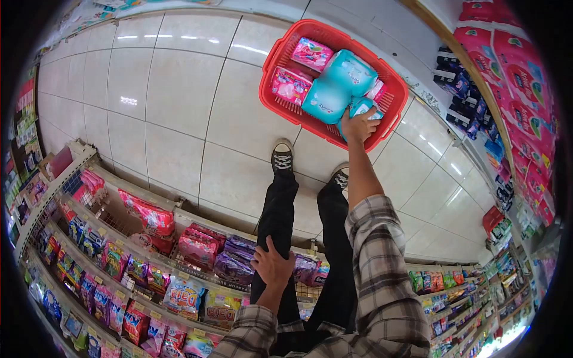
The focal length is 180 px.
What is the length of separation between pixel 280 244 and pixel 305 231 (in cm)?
57.5

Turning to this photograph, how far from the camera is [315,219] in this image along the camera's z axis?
3.341ft

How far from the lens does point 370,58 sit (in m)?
0.373

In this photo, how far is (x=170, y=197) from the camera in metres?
0.915

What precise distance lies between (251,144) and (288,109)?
32.3 cm

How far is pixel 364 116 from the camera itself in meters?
0.470

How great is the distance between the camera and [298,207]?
3.217 feet

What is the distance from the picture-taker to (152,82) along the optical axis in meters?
0.573

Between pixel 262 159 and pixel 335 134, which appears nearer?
pixel 335 134

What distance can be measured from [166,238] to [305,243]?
865 mm

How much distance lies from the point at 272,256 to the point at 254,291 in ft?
0.396

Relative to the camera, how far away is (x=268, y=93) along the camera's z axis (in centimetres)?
46.6

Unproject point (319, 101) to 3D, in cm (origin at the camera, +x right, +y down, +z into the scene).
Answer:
(9.1, -22.1, 47.1)

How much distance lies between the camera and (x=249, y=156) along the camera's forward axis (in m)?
0.820

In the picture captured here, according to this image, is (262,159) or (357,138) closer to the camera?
(357,138)

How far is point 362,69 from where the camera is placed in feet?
1.333

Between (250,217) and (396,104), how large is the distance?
89.8 cm

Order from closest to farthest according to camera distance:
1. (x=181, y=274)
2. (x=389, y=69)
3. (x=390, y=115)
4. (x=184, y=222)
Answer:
(x=389, y=69) → (x=390, y=115) → (x=181, y=274) → (x=184, y=222)

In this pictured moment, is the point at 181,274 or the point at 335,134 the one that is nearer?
the point at 335,134

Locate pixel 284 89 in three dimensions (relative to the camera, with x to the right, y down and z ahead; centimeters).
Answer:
(-0.6, -25.8, 47.3)

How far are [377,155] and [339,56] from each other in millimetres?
502

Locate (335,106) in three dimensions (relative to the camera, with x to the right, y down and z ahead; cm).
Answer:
(13.8, -21.0, 47.5)

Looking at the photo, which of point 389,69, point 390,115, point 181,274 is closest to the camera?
point 389,69
